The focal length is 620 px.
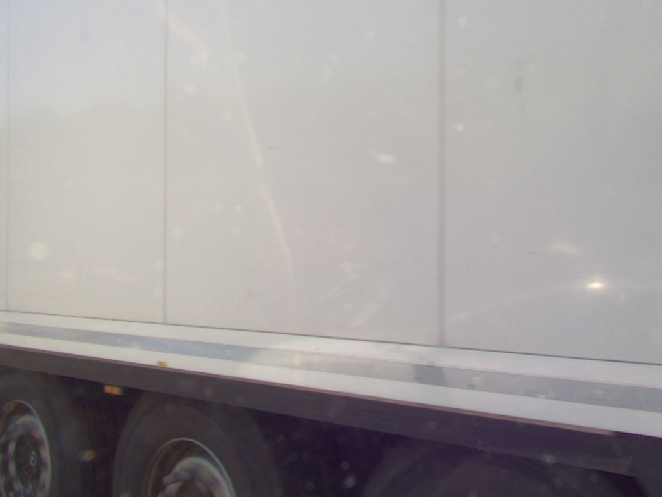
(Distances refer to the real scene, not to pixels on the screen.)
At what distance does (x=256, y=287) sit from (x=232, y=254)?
153 mm

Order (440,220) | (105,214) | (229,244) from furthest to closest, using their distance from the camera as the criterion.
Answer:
1. (105,214)
2. (229,244)
3. (440,220)

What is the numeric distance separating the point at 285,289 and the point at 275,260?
112mm

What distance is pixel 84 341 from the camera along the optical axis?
2629mm

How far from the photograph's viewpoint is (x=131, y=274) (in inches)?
101

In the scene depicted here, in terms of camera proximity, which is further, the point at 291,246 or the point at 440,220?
the point at 291,246

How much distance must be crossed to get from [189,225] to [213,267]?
0.19 m

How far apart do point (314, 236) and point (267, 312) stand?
1.02 ft

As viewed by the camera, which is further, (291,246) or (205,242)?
(205,242)

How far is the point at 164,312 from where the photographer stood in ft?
7.88

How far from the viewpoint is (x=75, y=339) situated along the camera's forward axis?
2688 millimetres

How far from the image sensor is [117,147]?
2.63m

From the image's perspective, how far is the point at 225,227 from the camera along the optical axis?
2233mm

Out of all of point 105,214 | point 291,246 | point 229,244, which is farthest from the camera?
point 105,214

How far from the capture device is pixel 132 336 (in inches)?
102

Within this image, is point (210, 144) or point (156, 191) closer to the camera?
point (210, 144)

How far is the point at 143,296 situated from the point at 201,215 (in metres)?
0.41

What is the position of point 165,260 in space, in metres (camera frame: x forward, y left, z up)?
(2.43, 0.59, -0.04)

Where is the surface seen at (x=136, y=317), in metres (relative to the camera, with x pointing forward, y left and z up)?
(2.54, 0.73, -0.26)

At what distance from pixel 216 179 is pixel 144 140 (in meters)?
0.46

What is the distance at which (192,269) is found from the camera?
231 cm

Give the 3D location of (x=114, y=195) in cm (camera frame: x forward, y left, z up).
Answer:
(264, 84, 20)

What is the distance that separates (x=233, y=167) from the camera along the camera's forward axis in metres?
2.20
